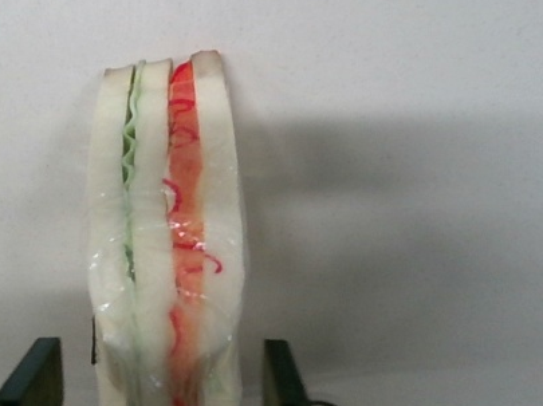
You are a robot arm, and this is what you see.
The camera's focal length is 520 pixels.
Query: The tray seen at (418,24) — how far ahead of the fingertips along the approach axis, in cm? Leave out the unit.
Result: 5.3
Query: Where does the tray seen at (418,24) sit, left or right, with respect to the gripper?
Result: right
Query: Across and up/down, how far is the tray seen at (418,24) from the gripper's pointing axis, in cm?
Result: right: 9.5 and up: 11.0
